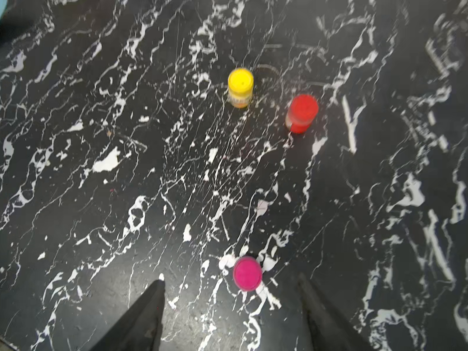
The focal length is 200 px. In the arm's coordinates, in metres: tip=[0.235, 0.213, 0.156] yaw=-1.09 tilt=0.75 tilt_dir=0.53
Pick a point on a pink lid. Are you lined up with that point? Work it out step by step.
Pink lid: at (247, 272)
Going straight down, the gripper lands at: (239, 261)
Gap right in the image ≈ 0.009 m
Gap up in the image ≈ -0.010 m
Image right, in the arm's axes = (cos(yaw), sin(yaw)) = (cos(-1.09), sin(-1.09)) = (0.462, -0.887)
Image up, in the arm's axes = (-sin(yaw), cos(yaw)) = (0.887, 0.462)
Move = gap right × image right + gap up × image up = 0.009 × (0.462, -0.887) + (-0.010) × (0.887, 0.462) = (-0.005, -0.013) m
Goal = tip + move = (0.235, 0.213) + (-0.005, -0.013) = (0.230, 0.200) m
Length of the move = √((-0.005)² + (-0.013)²) = 0.014 m
Lined up (within 0.02 m)? 0.014 < 0.02, so yes
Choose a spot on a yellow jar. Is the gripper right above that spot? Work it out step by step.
Yellow jar: at (239, 81)
Going straight down, the gripper lands at: (239, 261)
Gap right in the image ≈ 0.002 m
Gap up in the image ≈ 0.203 m
Image right, in the arm's axes = (cos(yaw), sin(yaw)) = (cos(-1.09), sin(-1.09)) = (0.462, -0.887)
Image up, in the arm's axes = (-sin(yaw), cos(yaw)) = (0.887, 0.462)
Move = gap right × image right + gap up × image up = 0.002 × (0.462, -0.887) + 0.203 × (0.887, 0.462) = (0.181, 0.092) m
Goal = tip + move = (0.235, 0.213) + (0.181, 0.092) = (0.416, 0.305) m
Length of the move = √(0.181² + 0.092²) = 0.203 m
Lined up (within 0.02 m)? 0.203 ≥ 0.02, so no
